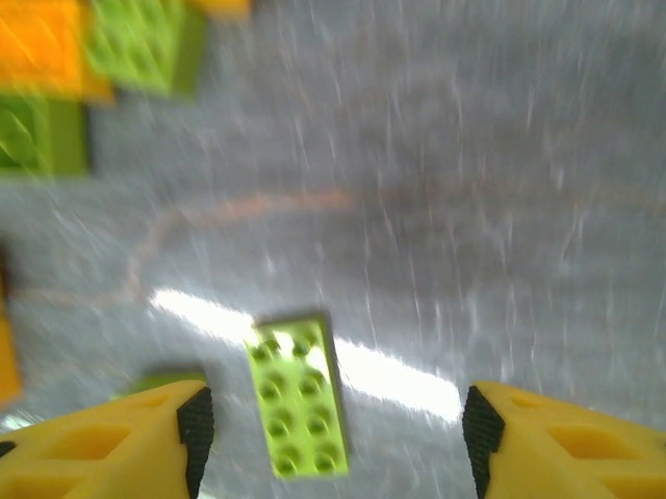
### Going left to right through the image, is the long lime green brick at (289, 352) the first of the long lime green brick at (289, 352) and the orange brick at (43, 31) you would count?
No

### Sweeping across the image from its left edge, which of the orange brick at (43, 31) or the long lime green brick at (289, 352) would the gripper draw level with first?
The orange brick

